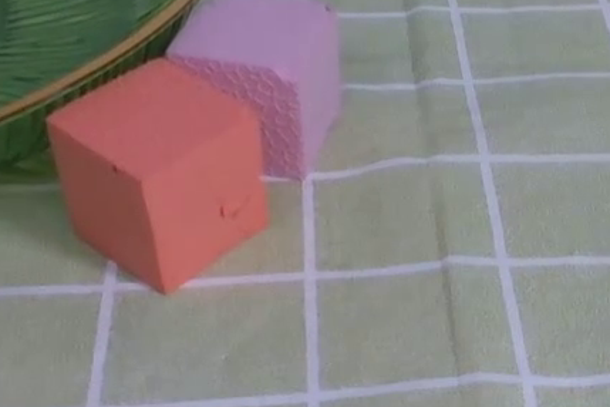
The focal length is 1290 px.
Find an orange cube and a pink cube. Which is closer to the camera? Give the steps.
Orange cube: pixel (157, 140), depth ≈ 31.5 cm
Pink cube: pixel (258, 40), depth ≈ 34.8 cm
Compare the depths: 31.5 < 34.8
Closer to the camera: orange cube
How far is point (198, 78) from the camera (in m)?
0.334
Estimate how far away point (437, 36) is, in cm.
42.6
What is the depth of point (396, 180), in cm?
36.8
